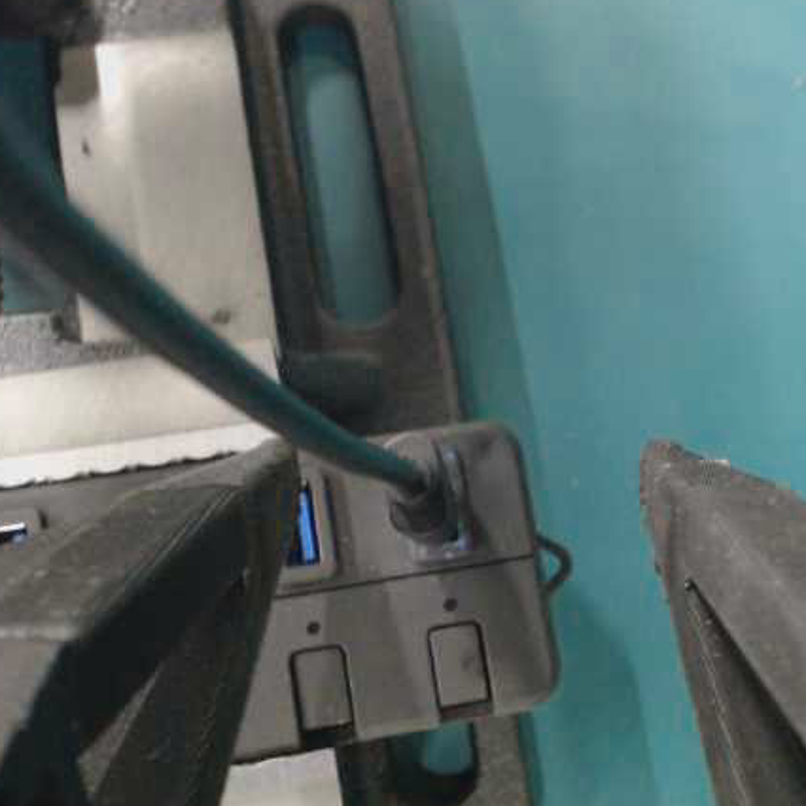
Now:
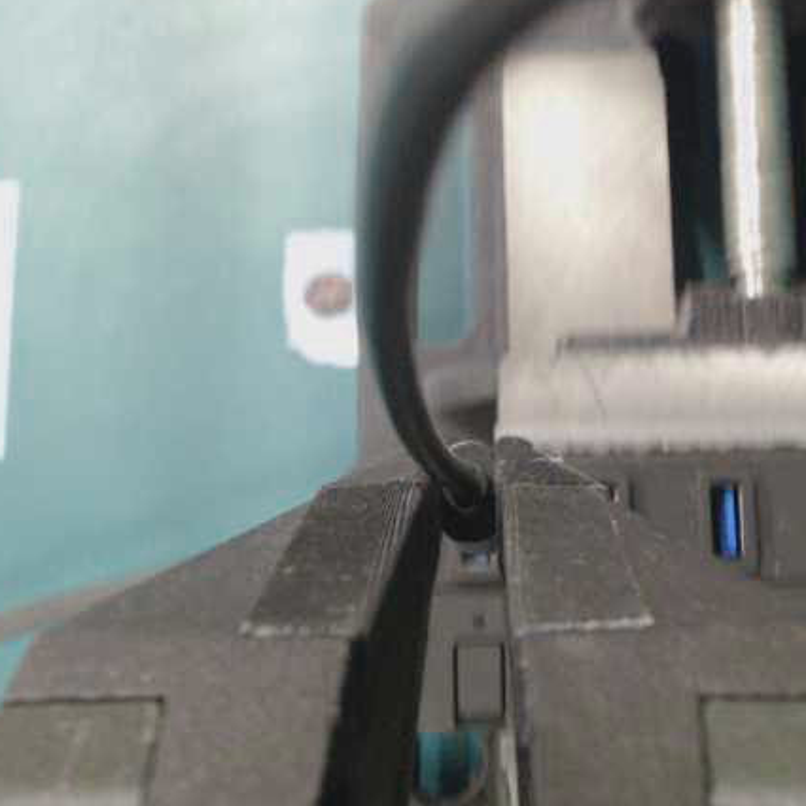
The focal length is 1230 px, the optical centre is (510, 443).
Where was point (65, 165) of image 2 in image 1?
out of view
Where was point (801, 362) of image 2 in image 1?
out of view
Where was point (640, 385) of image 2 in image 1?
out of view
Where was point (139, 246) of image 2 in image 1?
out of view
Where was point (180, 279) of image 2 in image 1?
out of view
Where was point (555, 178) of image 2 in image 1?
out of view
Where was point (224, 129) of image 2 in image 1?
out of view
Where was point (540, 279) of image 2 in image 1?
out of view
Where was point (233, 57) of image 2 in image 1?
out of view
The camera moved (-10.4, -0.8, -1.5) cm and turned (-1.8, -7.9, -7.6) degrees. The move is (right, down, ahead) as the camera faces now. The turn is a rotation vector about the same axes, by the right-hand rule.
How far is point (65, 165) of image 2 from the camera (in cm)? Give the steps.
Match in image 1: out of view, so can't triangulate
Estimated depth ≈ 27.7 cm
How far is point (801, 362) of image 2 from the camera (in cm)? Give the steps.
Match in image 1: out of view, so can't triangulate
Estimated depth ≈ 20.9 cm
